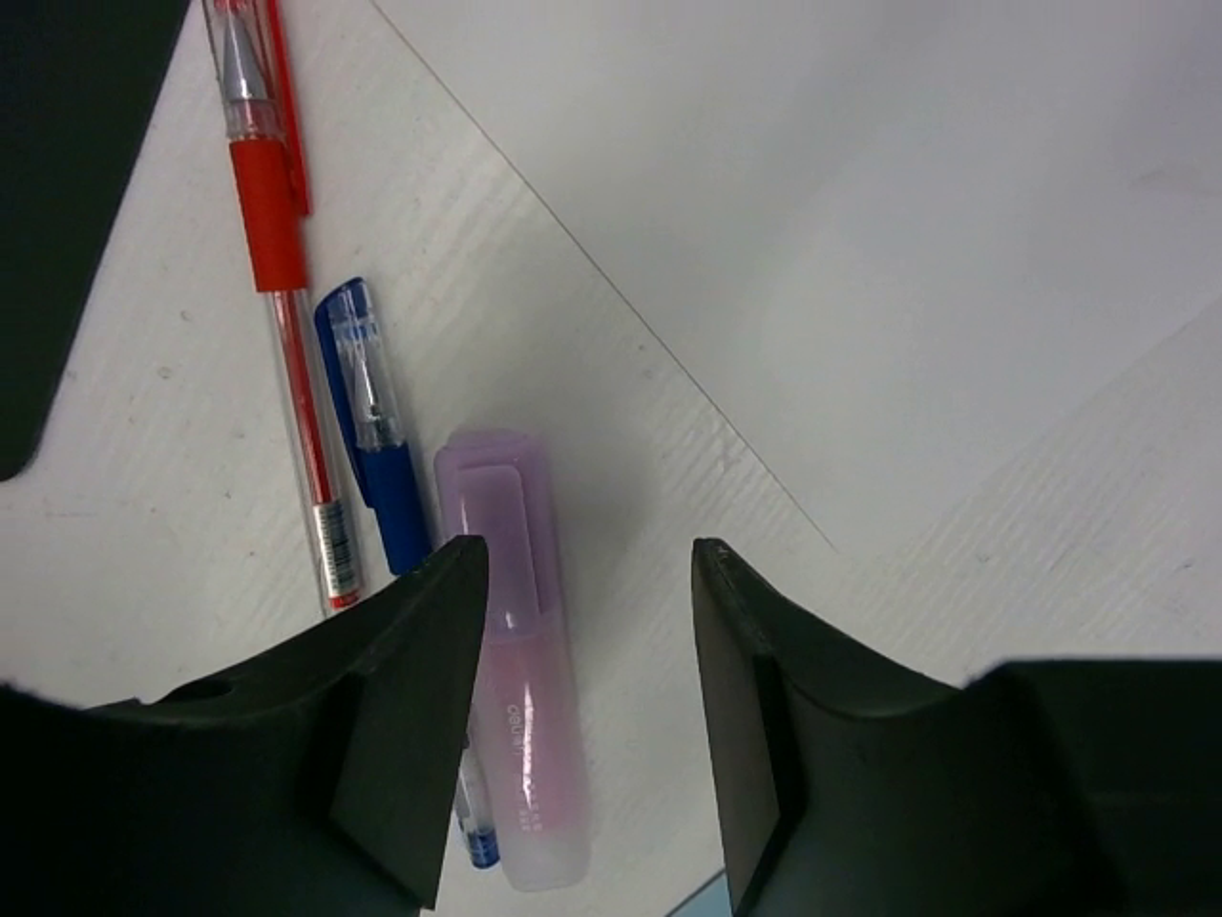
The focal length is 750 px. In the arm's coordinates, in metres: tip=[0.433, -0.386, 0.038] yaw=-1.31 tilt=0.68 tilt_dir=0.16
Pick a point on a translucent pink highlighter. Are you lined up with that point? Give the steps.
Translucent pink highlighter: pixel (493, 486)
Where the gripper would land if lowered straight down: (582, 511)
Error right in the image ~ -0.020 m
Error up in the image ~ 0.010 m
Image right, in the arm's axes = (cos(yaw), sin(yaw)) = (cos(-1.31), sin(-1.31)) = (0.258, -0.966)
Image up, in the arm's axes = (-sin(yaw), cos(yaw)) = (0.966, 0.258)
Move = error right * image right + error up * image up = -0.020 * (0.258, -0.966) + 0.010 * (0.966, 0.258) = (0.004, 0.022) m
Goal = tip + move = (0.433, -0.386) + (0.004, 0.022) = (0.437, -0.364) m
Length of the move = sqrt(0.004**2 + 0.022**2) = 0.022 m
Lined up (within 0.02 m)? 0.022 >= 0.02, so no
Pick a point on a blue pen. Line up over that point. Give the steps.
Blue pen: pixel (350, 342)
Where the gripper would land if lowered straight down: (582, 511)
Error right in the image ~ -0.049 m
Error up in the image ~ 0.041 m
Image right, in the arm's axes = (cos(yaw), sin(yaw)) = (cos(-1.31), sin(-1.31)) = (0.258, -0.966)
Image up, in the arm's axes = (-sin(yaw), cos(yaw)) = (0.966, 0.258)
Move = error right * image right + error up * image up = -0.049 * (0.258, -0.966) + 0.041 * (0.966, 0.258) = (0.027, 0.058) m
Goal = tip + move = (0.433, -0.386) + (0.027, 0.058) = (0.460, -0.328) m
Length of the move = sqrt(0.027**2 + 0.058**2) = 0.064 m
Lined up already (within 0.02 m)? 0.064 >= 0.02, so no
